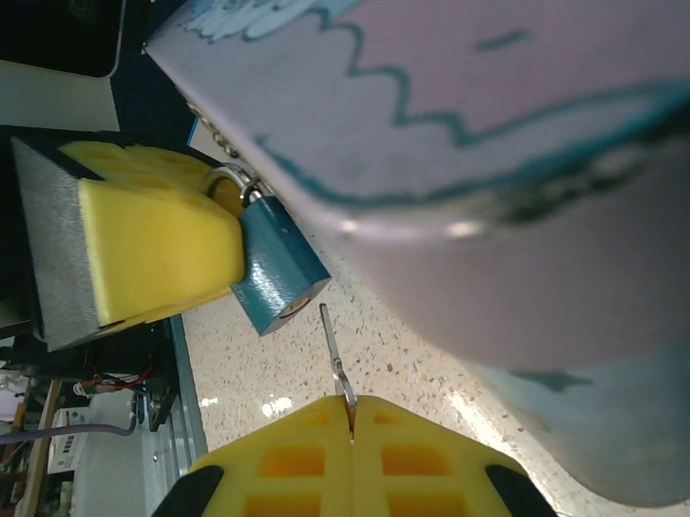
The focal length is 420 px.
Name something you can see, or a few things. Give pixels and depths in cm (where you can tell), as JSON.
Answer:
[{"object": "padlock", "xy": [276, 276], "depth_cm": 9.6}, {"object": "key", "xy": [335, 355]}, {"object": "pale blue cartoon tin", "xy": [485, 162]}]

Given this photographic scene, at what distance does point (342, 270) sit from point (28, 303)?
14.4 cm

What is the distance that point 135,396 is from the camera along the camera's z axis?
1.783 ft

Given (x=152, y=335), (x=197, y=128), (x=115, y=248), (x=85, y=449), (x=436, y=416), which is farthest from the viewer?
(x=85, y=449)

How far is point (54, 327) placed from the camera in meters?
0.11

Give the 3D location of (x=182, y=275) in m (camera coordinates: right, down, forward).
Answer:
(-0.037, 0.003, 0.096)

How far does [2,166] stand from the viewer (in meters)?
0.11

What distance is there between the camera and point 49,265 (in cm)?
10.4

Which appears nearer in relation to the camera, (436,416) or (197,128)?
(436,416)

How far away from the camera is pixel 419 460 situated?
73 mm

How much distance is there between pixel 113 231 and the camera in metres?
0.09

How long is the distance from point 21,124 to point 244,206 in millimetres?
88

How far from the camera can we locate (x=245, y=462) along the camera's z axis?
0.07m

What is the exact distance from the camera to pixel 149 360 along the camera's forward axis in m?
0.48

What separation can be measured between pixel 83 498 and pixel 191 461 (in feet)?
1.78

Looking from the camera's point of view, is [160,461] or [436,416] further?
[160,461]

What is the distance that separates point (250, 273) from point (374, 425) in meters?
0.04

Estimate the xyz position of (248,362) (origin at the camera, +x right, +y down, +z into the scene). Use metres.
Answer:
(-0.072, 0.073, 0.309)
